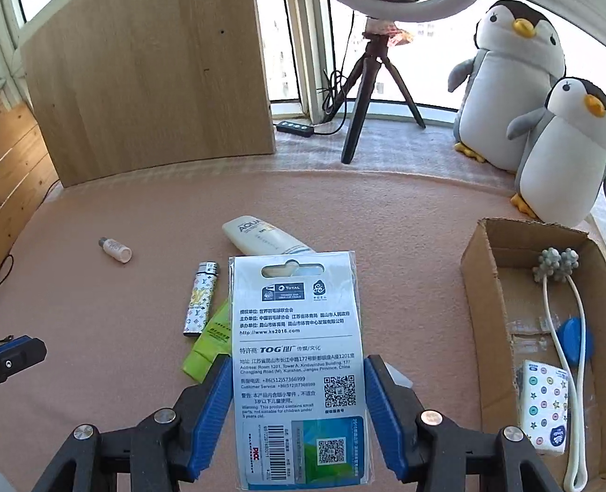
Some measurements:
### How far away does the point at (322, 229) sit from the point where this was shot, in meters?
0.316 m.

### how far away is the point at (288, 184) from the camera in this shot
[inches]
14.8 in.

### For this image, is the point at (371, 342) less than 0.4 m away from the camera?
Yes.

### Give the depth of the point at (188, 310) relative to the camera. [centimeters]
25.6 cm.

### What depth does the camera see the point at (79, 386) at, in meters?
0.217 m.

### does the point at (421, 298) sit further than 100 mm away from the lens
Yes.

